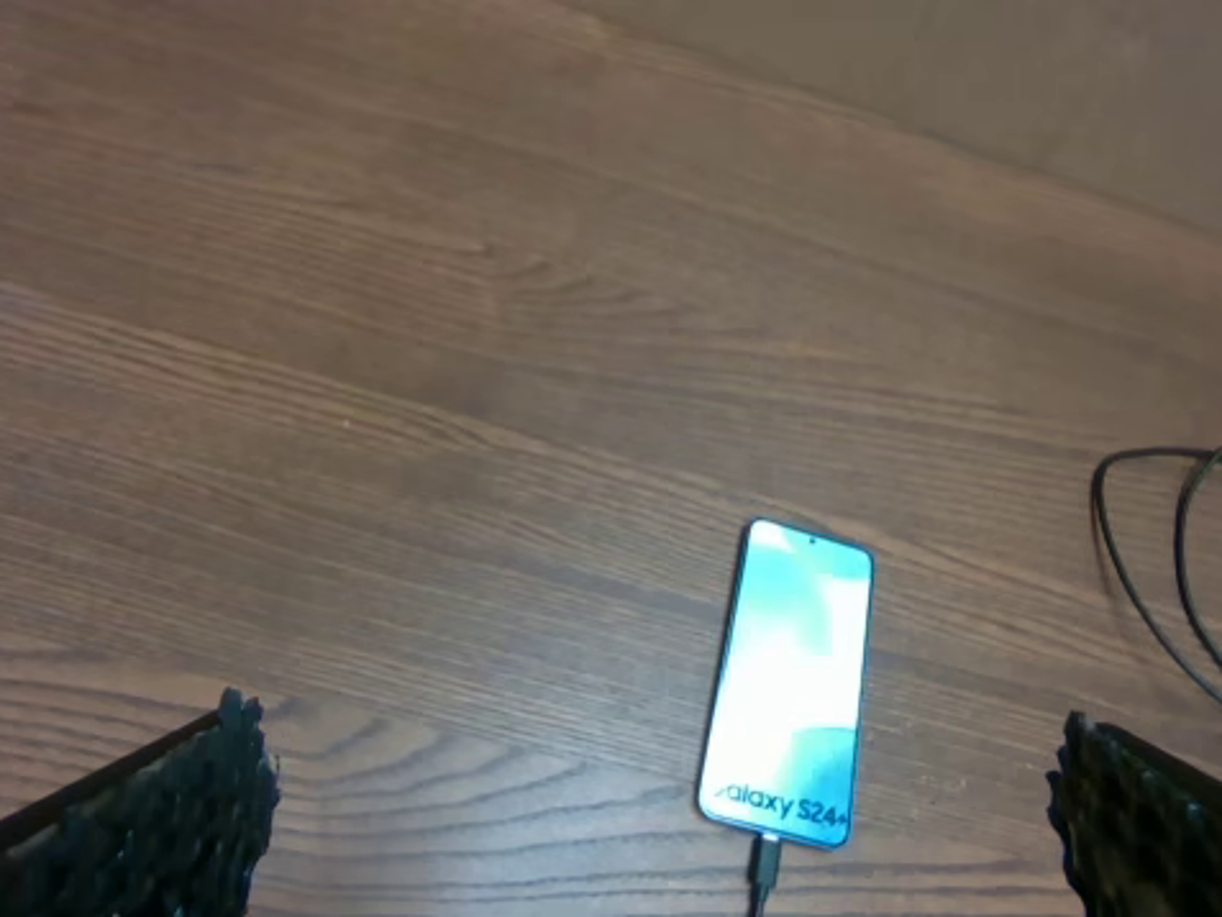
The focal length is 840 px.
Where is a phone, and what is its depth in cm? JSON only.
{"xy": [785, 721], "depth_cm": 41.0}
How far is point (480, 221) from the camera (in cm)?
51.8
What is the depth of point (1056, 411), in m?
0.569
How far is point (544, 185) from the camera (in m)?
0.546
